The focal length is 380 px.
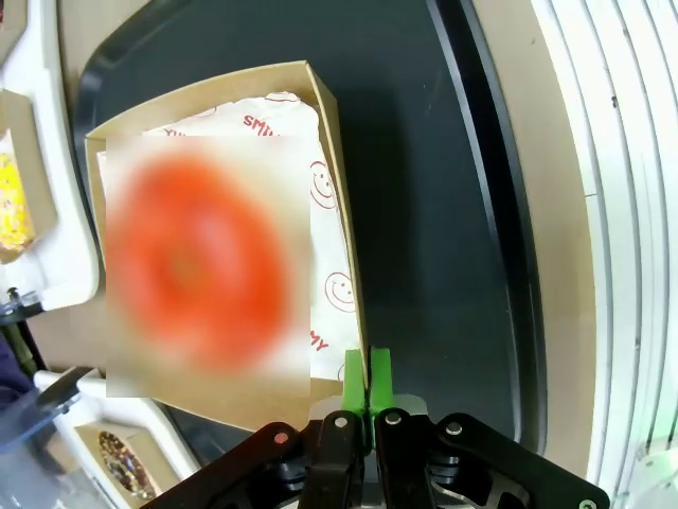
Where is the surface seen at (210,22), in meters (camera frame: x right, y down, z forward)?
(-0.072, -0.133, 0.179)

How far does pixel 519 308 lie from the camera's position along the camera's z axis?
167 mm

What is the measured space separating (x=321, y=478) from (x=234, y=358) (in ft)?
0.277

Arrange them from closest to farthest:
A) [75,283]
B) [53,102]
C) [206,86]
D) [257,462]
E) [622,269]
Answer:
[257,462] → [206,86] → [622,269] → [53,102] → [75,283]

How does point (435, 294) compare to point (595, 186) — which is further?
point (435, 294)

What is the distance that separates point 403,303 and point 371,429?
0.295 ft

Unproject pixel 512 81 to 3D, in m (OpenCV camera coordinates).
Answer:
(0.073, -0.075, 0.138)

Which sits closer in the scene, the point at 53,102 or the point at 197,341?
the point at 197,341

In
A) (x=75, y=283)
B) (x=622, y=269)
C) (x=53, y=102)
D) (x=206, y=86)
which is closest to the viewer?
(x=206, y=86)

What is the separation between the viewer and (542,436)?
0.564 ft

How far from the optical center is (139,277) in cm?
15.2

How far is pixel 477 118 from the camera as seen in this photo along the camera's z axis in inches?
5.96

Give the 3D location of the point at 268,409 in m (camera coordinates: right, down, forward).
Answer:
(-0.030, 0.064, 0.155)

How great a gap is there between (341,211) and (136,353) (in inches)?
4.62

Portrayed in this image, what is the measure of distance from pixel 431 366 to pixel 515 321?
0.050 m

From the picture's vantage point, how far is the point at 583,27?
120 millimetres

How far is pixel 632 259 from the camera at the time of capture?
0.143 metres

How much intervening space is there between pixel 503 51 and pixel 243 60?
12.9cm

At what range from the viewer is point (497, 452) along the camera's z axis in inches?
3.31

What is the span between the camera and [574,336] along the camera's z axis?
0.160 metres

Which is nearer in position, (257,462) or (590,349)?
(257,462)

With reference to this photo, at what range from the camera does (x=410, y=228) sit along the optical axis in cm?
17.7

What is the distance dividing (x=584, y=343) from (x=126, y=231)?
0.723ft
